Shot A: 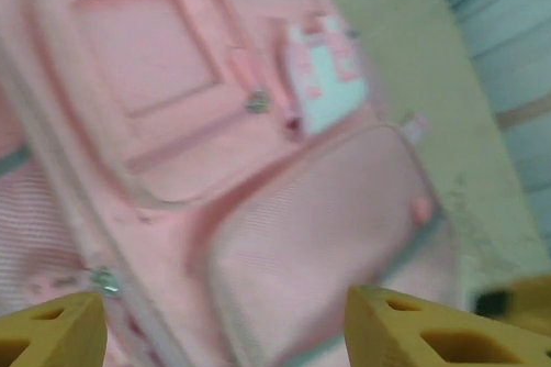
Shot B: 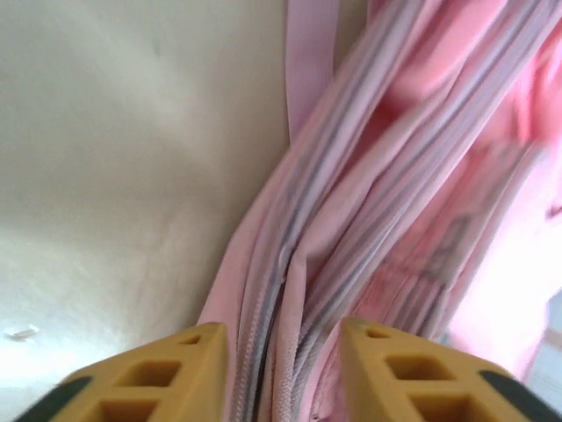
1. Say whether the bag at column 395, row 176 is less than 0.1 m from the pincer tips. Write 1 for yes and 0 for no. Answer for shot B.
1
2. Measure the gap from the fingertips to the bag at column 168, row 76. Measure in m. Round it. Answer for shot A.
About 0.18 m straight-line.
